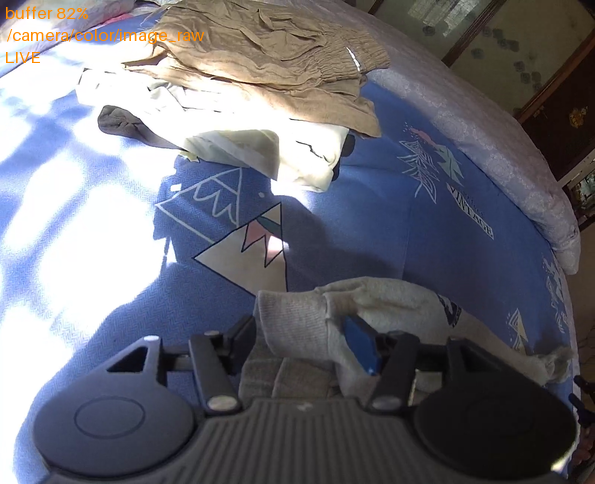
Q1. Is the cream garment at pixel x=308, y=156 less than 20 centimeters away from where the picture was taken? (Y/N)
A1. N.

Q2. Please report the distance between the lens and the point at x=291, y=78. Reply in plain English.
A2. Looks like 23.6 centimeters.

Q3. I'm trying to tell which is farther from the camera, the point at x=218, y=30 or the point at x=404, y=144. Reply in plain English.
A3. My answer is the point at x=404, y=144.

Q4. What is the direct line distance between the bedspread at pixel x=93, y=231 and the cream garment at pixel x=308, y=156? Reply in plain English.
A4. About 20.5 centimeters apart.

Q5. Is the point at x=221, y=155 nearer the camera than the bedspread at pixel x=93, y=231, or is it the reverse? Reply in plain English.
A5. The bedspread at pixel x=93, y=231 is closer to the camera.

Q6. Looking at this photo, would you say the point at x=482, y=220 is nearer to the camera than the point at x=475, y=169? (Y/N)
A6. Y.

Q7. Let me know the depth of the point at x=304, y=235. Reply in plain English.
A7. About 26.9 centimeters from the camera.

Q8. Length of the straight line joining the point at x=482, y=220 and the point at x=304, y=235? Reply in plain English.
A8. I get 43.8 centimeters.

